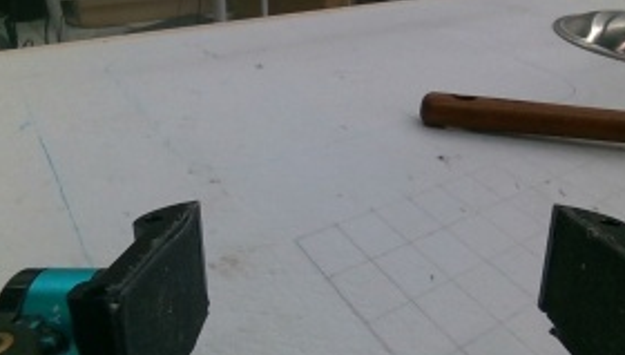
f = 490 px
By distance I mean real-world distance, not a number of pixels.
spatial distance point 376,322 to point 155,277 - 10.4 cm.
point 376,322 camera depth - 16.3 cm.
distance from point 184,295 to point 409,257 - 12.4 cm.
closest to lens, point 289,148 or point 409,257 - Point 409,257.
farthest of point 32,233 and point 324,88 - Point 324,88.
